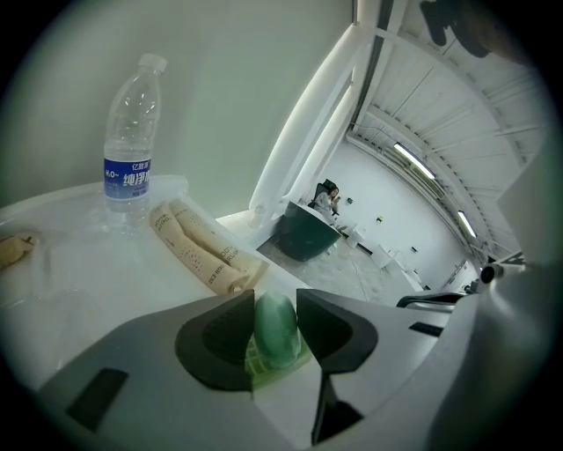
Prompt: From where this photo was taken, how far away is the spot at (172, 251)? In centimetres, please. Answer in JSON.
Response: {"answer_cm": 14.9}

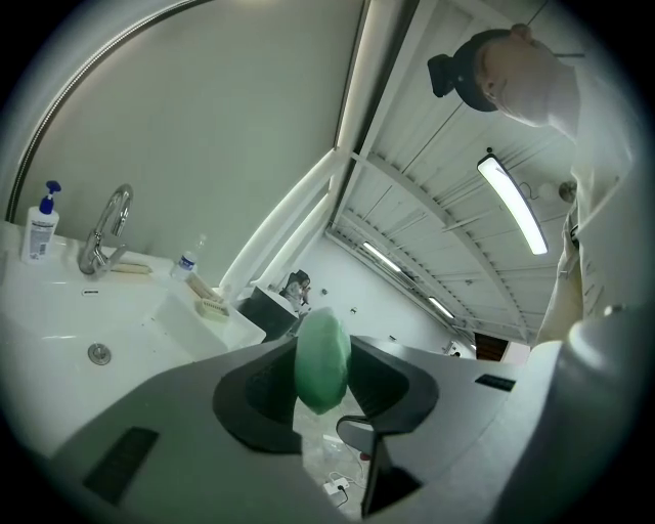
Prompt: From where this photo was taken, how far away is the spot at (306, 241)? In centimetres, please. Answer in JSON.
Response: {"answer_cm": 324.0}

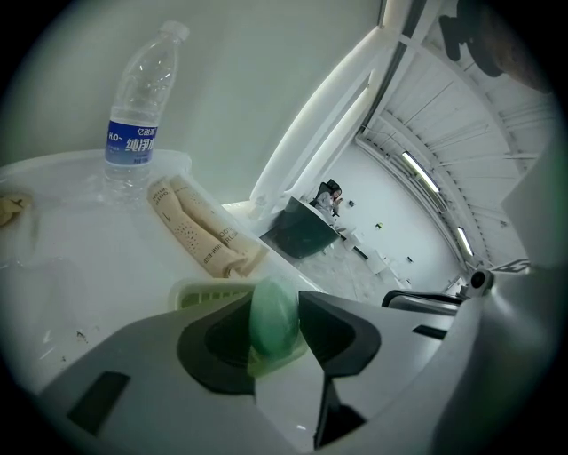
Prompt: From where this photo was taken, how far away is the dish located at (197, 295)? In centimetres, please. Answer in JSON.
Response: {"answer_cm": 9.5}

